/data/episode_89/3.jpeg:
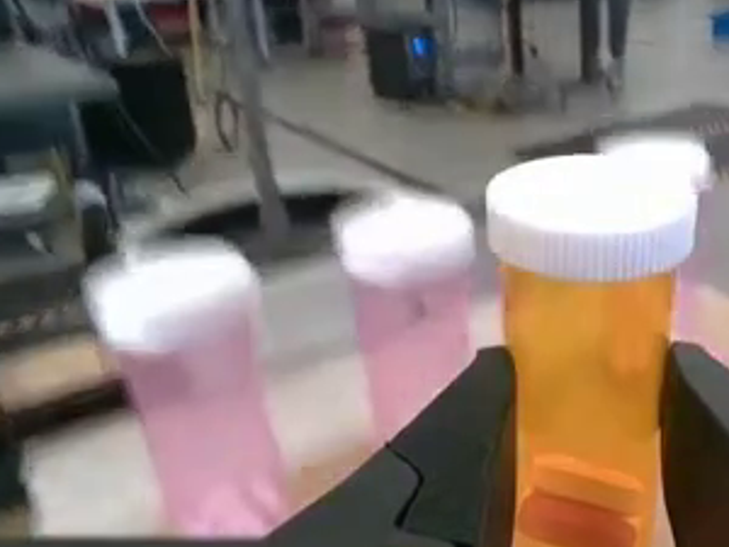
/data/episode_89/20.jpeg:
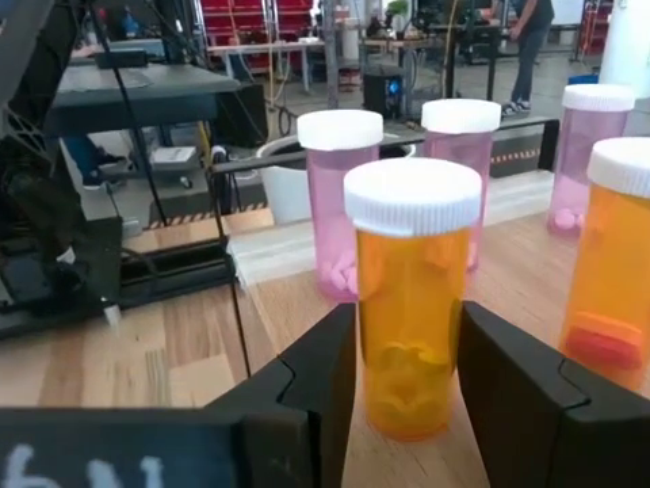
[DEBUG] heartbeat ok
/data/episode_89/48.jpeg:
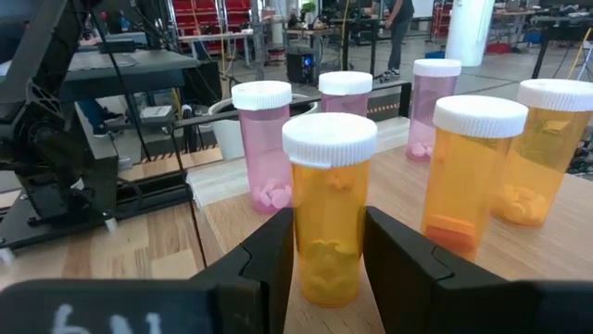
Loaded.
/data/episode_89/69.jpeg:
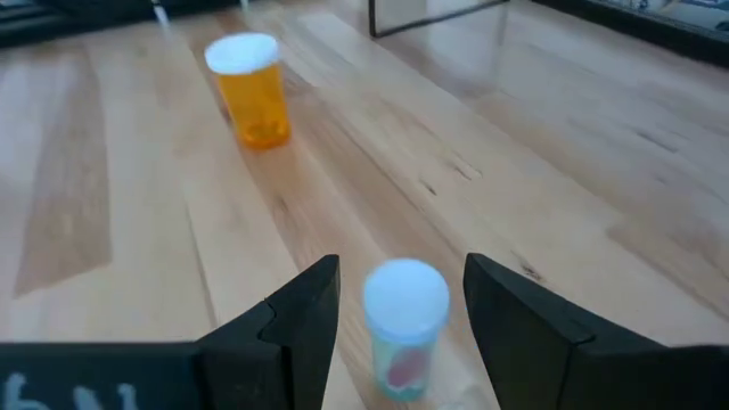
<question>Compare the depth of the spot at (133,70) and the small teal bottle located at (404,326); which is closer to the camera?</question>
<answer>The small teal bottle located at (404,326).</answer>
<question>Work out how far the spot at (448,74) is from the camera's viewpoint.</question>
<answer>0.34 m.</answer>
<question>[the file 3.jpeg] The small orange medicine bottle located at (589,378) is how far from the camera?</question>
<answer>0.10 m.</answer>
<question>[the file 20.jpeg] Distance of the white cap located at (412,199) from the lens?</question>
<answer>0.08 m.</answer>
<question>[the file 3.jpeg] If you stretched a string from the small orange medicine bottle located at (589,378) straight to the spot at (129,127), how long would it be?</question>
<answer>3.85 m.</answer>
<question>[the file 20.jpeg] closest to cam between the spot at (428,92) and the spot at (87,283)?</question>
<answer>The spot at (87,283).</answer>
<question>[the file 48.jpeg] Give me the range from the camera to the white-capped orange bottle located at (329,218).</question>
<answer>0.09 m.</answer>
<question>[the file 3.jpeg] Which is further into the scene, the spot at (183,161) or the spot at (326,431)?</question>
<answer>The spot at (183,161).</answer>
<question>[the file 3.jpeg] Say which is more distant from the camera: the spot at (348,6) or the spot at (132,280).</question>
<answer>The spot at (348,6).</answer>
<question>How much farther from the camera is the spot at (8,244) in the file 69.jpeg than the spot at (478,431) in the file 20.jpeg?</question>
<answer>0.13 m.</answer>
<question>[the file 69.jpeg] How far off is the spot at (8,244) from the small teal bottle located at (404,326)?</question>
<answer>0.25 m.</answer>
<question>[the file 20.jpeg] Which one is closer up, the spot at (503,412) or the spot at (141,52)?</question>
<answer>The spot at (503,412).</answer>
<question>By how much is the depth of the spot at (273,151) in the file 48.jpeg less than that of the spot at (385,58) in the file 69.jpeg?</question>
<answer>0.22 m.</answer>
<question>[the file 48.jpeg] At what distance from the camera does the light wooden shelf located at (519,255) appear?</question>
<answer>0.12 m.</answer>
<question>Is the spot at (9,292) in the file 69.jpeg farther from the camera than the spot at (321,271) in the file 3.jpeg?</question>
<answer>No.</answer>
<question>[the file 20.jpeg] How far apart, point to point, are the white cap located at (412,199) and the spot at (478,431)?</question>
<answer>0.05 m.</answer>
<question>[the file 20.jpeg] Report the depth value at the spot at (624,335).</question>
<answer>0.11 m.</answer>
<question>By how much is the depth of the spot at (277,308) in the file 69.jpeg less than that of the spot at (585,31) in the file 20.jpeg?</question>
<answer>5.07 m.</answer>
